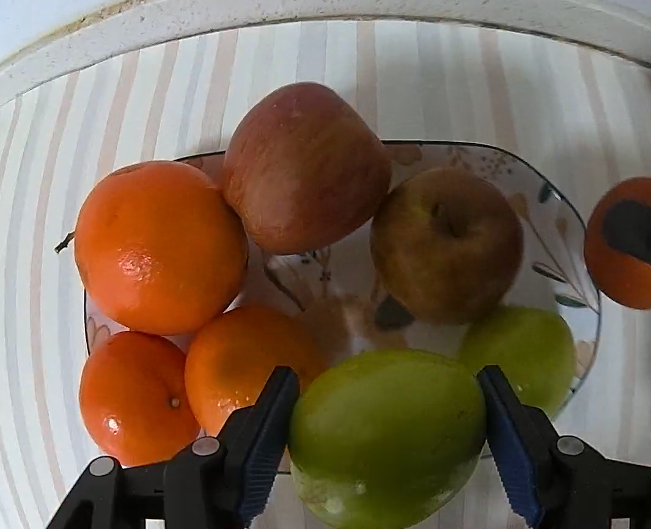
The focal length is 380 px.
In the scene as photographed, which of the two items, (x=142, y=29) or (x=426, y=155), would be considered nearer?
(x=426, y=155)

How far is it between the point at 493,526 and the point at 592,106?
0.960 feet

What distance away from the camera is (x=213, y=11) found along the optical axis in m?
0.207

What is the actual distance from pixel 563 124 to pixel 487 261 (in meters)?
0.148

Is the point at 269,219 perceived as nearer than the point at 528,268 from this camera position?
Yes

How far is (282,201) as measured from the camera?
127 millimetres

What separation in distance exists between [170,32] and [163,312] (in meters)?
0.211

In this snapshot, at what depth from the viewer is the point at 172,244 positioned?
0.423ft

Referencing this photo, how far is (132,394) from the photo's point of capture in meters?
0.132

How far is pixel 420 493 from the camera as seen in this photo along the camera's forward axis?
0.250 feet

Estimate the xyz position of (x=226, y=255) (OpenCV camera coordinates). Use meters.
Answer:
(-0.038, -0.003, 0.142)

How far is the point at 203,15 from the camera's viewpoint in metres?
0.209

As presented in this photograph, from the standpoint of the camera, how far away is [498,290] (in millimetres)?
136

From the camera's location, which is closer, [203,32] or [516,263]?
[516,263]

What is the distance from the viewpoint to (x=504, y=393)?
8.7cm

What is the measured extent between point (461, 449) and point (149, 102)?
0.865ft

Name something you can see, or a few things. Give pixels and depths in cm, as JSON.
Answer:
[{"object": "plate", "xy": [574, 250], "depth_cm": 16.5}, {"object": "green fruit", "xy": [386, 440], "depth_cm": 7.8}]

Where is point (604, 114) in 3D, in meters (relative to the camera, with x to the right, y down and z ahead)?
(0.194, -0.112, 0.197)
